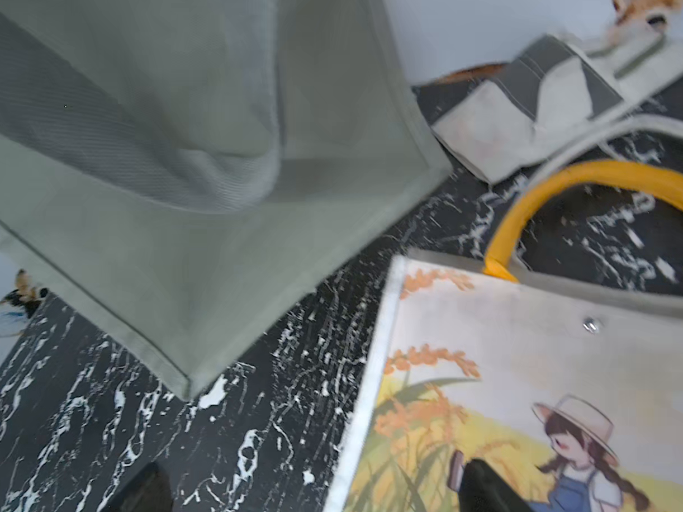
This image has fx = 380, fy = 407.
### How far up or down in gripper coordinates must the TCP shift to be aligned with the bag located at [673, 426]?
down: 9.6 cm

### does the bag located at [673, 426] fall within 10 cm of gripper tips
no

